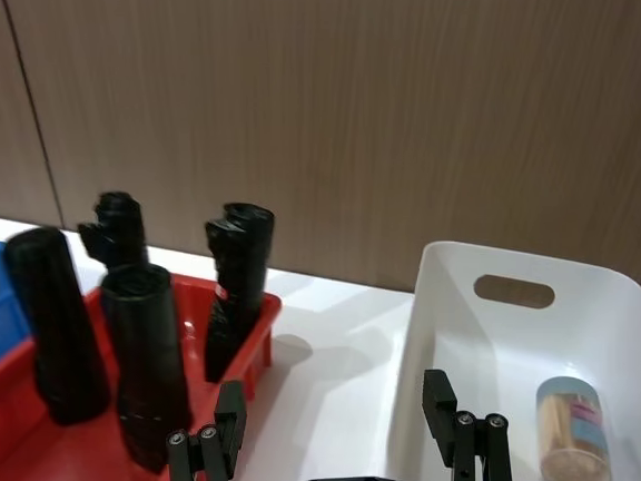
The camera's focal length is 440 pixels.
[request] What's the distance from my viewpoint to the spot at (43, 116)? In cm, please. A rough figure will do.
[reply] 61cm.
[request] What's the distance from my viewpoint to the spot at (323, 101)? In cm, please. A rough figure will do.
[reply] 50cm.
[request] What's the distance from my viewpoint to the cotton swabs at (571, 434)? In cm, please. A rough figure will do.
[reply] 32cm.
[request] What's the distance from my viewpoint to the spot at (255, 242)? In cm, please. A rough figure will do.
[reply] 36cm.
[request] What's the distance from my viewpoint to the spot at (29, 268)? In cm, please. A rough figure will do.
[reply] 30cm.
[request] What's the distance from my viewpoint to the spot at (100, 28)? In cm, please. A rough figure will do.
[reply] 53cm.
